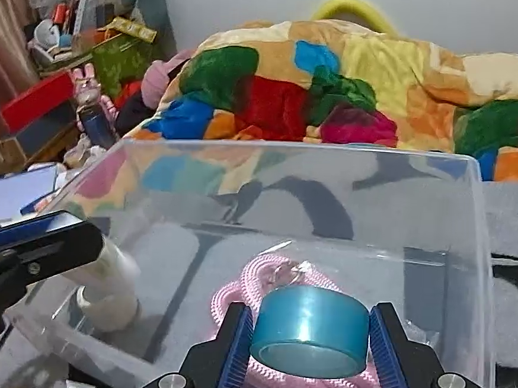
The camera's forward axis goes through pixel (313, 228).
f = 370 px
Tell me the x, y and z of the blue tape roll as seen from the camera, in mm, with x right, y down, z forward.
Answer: (1, 31, 100)
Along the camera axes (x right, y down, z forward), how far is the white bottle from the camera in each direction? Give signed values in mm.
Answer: (-116, 38, 193)
